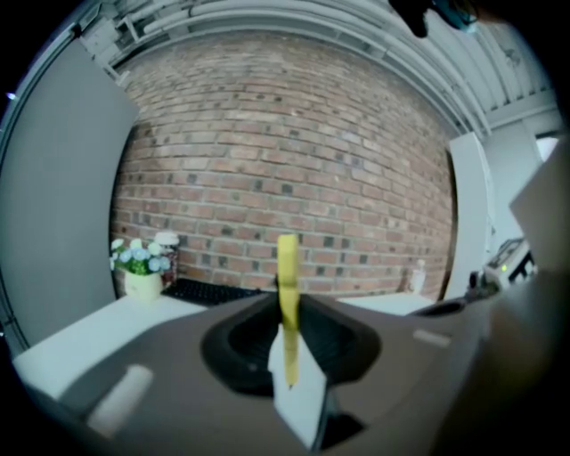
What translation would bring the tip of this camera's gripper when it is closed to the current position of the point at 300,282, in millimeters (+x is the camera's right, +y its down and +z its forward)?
(46, 151, 372)

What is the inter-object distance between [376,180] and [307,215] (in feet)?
1.195

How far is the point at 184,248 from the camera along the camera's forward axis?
0.425m

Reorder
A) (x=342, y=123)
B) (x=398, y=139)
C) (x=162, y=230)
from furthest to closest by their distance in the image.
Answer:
(x=398, y=139)
(x=342, y=123)
(x=162, y=230)

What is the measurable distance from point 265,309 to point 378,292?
2.257 ft

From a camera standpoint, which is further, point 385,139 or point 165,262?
point 385,139

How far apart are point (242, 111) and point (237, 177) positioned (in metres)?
0.297

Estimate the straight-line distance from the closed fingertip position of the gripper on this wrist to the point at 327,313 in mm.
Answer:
46

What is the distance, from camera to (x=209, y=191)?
0.430 m

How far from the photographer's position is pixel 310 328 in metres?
0.080

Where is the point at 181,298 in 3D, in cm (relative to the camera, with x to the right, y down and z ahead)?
(-31.2, 21.0, 31.2)

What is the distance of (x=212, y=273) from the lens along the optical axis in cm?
44.1

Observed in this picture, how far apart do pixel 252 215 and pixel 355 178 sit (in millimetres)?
437

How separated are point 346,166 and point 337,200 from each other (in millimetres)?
152

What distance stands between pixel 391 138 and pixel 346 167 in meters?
0.394

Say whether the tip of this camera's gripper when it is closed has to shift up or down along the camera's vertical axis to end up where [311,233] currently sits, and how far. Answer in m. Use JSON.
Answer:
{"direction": "up", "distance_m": 0.034}

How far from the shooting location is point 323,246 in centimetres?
48.9

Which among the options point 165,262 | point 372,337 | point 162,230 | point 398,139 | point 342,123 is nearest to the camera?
point 372,337

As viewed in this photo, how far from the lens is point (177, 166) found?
0.407 metres

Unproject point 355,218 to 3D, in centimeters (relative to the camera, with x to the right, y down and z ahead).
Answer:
(27.9, -4.0, 50.3)

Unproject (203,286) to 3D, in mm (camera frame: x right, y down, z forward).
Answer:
(-286, 200, 400)

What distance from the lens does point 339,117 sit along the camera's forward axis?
482 mm

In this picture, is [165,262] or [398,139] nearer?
[165,262]

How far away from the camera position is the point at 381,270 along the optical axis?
20.91 inches

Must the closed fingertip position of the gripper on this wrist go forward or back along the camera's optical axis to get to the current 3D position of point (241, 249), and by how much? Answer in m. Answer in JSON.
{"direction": "forward", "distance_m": 0.343}

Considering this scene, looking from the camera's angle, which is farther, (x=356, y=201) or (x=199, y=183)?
(x=356, y=201)

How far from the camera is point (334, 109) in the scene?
0.478 meters
